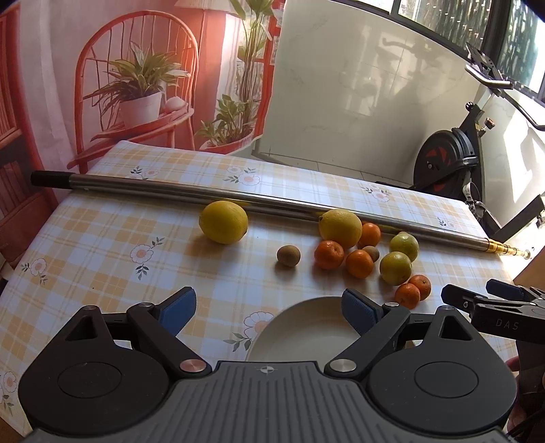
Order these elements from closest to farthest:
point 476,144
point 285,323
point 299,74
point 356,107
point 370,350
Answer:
1. point 370,350
2. point 285,323
3. point 476,144
4. point 299,74
5. point 356,107

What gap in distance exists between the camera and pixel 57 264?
0.832 ft

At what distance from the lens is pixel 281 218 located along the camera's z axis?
1.260ft

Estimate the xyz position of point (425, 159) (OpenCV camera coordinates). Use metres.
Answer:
(0.904, -0.408, 1.214)

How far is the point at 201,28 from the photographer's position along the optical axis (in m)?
0.568

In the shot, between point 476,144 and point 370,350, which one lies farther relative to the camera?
point 476,144

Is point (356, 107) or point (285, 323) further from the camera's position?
point (356, 107)

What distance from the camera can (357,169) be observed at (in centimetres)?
152.1

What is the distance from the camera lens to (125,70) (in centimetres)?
46.8

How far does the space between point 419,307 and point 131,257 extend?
394 millimetres

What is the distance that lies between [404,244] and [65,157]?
0.719m

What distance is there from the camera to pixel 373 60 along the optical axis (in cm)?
104.3

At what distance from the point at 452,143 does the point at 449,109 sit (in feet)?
1.314

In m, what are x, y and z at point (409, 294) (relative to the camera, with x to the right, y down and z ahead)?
(0.180, 0.081, 0.280)

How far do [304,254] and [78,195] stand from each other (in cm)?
38.6

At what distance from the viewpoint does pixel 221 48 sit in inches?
27.22

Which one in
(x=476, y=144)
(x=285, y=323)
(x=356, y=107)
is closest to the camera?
(x=285, y=323)

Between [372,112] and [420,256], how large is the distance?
119.1cm

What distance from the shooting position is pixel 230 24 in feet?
2.106

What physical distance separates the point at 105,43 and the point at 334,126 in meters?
1.236

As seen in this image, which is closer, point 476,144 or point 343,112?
point 476,144

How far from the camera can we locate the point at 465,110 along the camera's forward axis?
110.2cm

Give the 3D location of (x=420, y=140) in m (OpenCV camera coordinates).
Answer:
(0.969, -0.569, 1.328)
